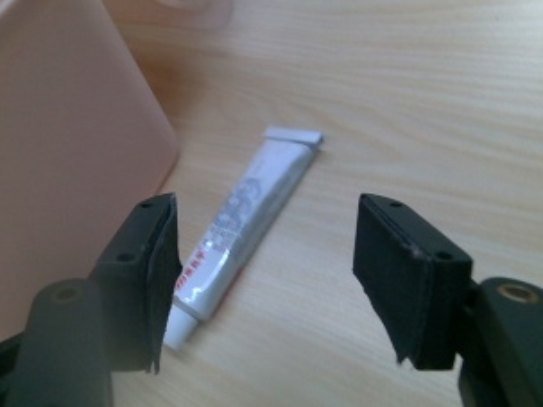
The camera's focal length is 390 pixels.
Q: Range to the tube located at (241, 226)?
A: 18.9 cm.
Q: Range to pixel (119, 121)?
A: 18.3 cm.
Q: Range to pixel (490, 43)?
A: 23.9 cm.
Q: Range to pixel (36, 63)?
A: 13.4 cm.
Q: Range to pixel (9, 291)?
A: 15.2 cm.
Q: Range to pixel (533, 269)?
A: 17.9 cm.
Q: If you measured straight from pixel (490, 43) to the tube located at (241, 226) with a ruler, what would you get?
A: 18.4 cm.
Q: In terms of distance to the camera, which is greater: pixel (531, 248) or pixel (452, 69)?
A: Pixel (452, 69).
